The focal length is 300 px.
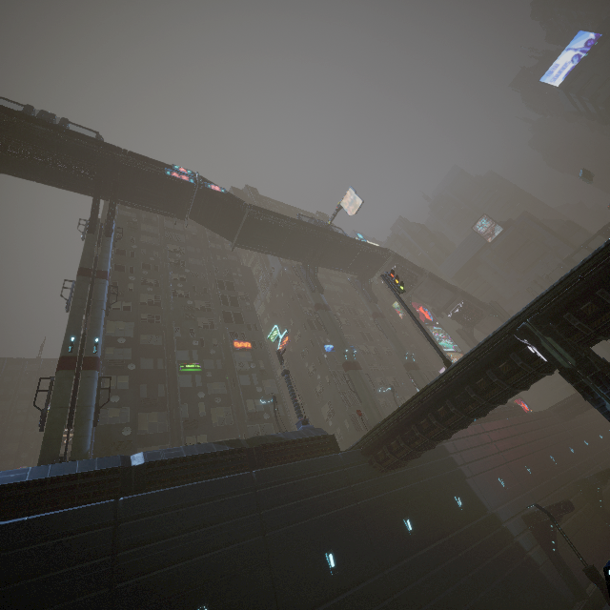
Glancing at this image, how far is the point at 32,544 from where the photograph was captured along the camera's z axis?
10711 mm

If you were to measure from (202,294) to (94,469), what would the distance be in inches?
1104

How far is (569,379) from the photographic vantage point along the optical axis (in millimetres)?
12328

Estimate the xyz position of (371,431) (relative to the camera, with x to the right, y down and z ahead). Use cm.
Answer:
(405, 772, 1864)

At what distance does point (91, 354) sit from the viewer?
67.6 feet

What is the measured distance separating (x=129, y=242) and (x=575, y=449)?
5924 centimetres

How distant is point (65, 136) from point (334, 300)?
43.9 m

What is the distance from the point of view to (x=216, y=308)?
38.9 meters

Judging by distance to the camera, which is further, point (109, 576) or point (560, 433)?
point (560, 433)

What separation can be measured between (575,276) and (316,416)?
105 feet

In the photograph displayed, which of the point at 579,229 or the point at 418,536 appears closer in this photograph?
the point at 418,536

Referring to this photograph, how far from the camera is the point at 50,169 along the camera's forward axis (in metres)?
28.0

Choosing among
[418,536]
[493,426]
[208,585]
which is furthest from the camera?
[493,426]

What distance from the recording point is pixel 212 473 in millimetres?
15383

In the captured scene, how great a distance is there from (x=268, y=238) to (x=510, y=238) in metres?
60.0

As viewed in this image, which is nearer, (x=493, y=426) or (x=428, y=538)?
(x=428, y=538)

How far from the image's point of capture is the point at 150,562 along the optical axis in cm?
1166

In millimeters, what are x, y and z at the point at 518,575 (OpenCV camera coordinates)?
(13467, 17082, 19281)

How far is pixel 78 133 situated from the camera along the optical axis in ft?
90.2

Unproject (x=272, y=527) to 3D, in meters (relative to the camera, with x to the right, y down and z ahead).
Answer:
(-1.56, 10.59, 14.52)

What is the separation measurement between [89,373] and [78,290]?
7690 mm

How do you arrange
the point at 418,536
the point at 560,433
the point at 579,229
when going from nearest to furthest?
the point at 418,536, the point at 560,433, the point at 579,229

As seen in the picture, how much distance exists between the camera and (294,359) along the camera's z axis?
44.1 m
